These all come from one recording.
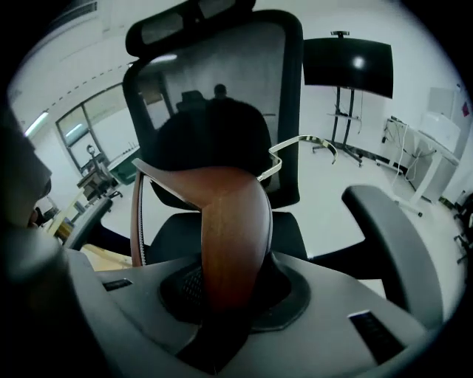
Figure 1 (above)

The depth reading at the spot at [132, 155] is 2.4 m.
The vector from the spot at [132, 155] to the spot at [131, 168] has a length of 0.4 m.
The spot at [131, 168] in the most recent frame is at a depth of 2.6 m.
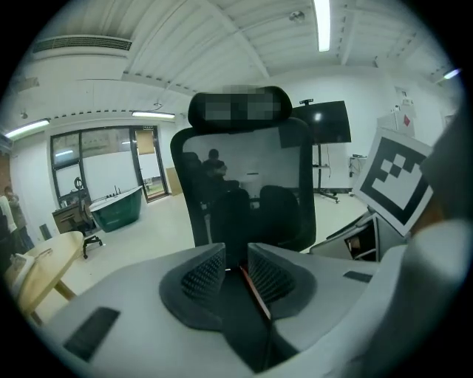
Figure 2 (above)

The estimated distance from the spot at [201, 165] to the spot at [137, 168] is 5.5 m.
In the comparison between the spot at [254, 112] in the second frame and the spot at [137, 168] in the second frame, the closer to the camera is the spot at [254, 112] in the second frame.
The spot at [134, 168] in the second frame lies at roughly 3.9 m from the camera.
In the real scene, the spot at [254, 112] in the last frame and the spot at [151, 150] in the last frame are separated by 5.9 m, point to point.
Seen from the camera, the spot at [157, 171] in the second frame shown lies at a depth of 4.8 m.
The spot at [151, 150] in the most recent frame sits 4.4 m from the camera.
